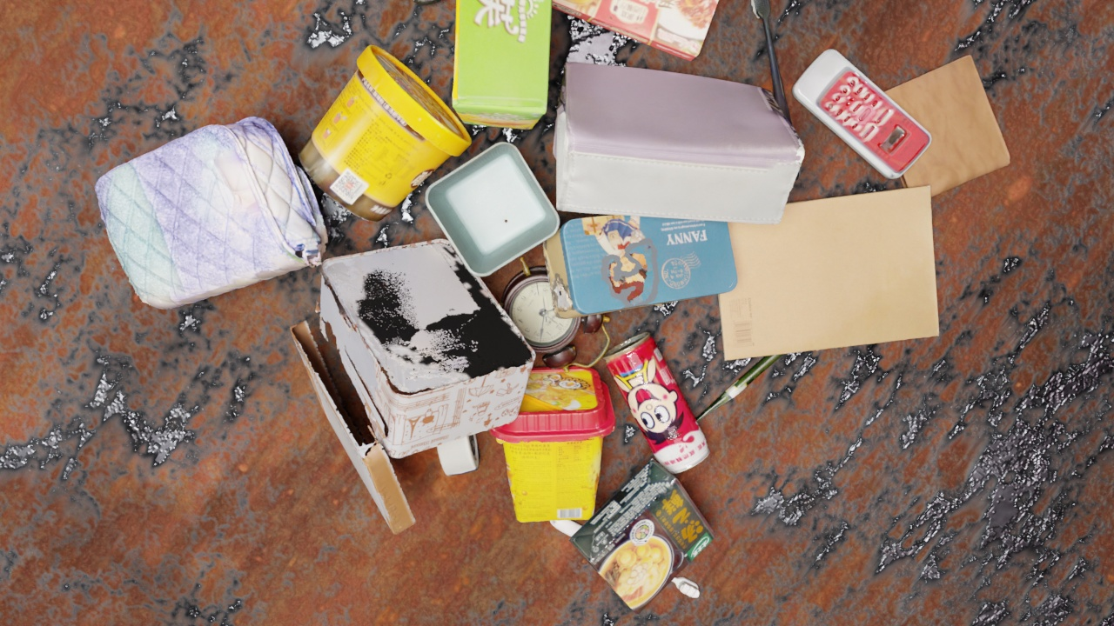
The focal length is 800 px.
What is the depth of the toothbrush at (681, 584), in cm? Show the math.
Edges: (554, 520), (700, 593)
Real span across the view ≈ 17.1 cm
Apparent span = sqrt((700 - 554)^2 + (593 - 520)^2) = 163 px
Depth = focal length * real span / apparent span = 800 * 17.1 / 163 = 83.9 cm
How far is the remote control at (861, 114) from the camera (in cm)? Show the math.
Edges: (808, 66), (915, 162)
Real span across the view ≈ 13.6 cm
Apparent span = sqrt((915 - 808)^2 + (162 - 66)^2) = 144 px
Depth = focal length * real span / apparent span = 800 * 13.6 / 144 = 75.6 cm
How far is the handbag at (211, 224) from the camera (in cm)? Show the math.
Edges: (109, 242), (309, 180)
Real span across the view ≈ 18.2 cm
Apparent span = sqrt((309 - 109)^2 + (242 - 180)^2) = 209 px
Depth = focal length * real span / apparent span = 800 * 18.2 / 209 = 69.7 cm
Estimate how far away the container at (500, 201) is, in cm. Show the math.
Edges: (462, 164), (521, 256)
Real span across the view ≈ 9.9 cm
Apparent span = sqrt((521 - 462)^2 + (256 - 164)^2) = 109 px
Depth = focal length * real span / apparent span = 800 * 9.9 / 109 = 72.7 cm
